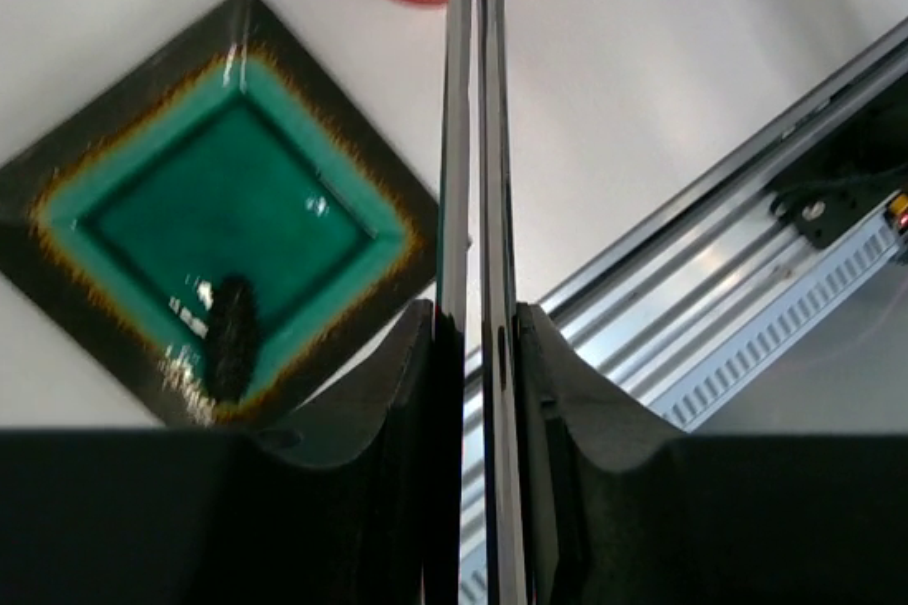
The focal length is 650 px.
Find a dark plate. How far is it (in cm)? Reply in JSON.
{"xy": [225, 161], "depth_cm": 38.1}
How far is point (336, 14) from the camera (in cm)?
40.5
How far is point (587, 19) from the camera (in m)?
0.450
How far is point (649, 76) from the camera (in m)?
0.465
